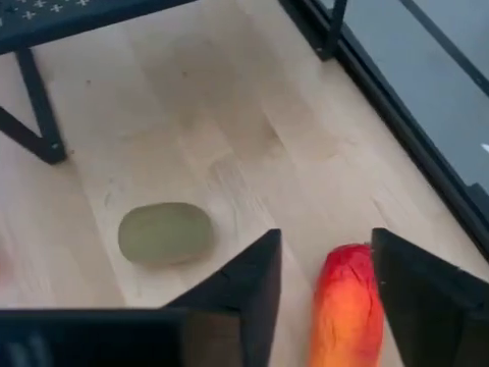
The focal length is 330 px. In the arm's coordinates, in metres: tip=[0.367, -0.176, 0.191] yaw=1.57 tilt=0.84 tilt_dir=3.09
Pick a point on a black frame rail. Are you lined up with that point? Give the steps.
Black frame rail: pixel (414, 133)
Spot straight below the gripper: (293, 308)
Error right in the picture: about 0.123 m
Error up in the picture: about 0.169 m
Picture right, in the arm's axes = (cos(yaw), sin(yaw)) = (cos(1.57), sin(1.57)) = (0.001, 1.000)
Picture up, in the arm's axes = (-sin(yaw), cos(yaw)) = (-1.000, 0.001)
Move = error right * picture right + error up * picture up = 0.123 * (0.001, 1.000) + 0.169 * (-1.000, 0.001) = (-0.169, 0.123) m
Target = tip + move = (0.367, -0.176) + (-0.169, 0.123) = (0.198, -0.053) m
Length of the move = sqrt((-0.169)^2 + 0.123^2) = 0.209 m
Lined up (within 0.02 m)? 0.209 >= 0.02, so no
